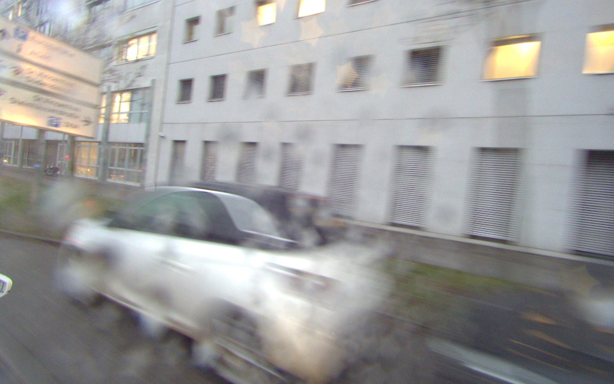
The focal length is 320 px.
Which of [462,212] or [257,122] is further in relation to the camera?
[257,122]

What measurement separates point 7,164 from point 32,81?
115 ft

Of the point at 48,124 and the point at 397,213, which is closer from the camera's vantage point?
the point at 48,124

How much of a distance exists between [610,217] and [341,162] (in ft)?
28.6

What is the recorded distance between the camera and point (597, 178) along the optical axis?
9381 mm

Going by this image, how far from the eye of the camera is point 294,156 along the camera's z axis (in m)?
14.5

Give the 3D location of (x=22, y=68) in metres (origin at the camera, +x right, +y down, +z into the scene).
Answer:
(-7.65, -3.40, 8.45)

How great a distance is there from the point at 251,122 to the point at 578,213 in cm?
1327

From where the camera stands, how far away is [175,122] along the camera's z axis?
18.8m

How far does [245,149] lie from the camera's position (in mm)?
16094

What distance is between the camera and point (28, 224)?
24.5ft

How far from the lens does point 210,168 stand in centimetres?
1726

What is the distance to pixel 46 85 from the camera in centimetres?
892

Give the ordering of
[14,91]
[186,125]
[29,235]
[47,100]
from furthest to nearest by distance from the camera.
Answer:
[186,125] > [47,100] > [14,91] > [29,235]

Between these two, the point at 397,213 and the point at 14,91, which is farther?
the point at 397,213

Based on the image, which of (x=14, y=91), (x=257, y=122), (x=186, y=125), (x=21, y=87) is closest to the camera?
(x=14, y=91)

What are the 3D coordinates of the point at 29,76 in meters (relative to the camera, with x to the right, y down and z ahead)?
(-7.59, -3.25, 8.57)

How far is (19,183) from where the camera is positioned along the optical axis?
15.1 meters

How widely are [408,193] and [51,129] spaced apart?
38.1 feet

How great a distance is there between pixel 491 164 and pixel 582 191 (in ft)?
8.38

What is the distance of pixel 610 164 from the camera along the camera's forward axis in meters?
9.24

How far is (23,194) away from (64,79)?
5.07 meters

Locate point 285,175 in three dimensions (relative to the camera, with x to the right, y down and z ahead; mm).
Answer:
(-1096, -1150, 14750)
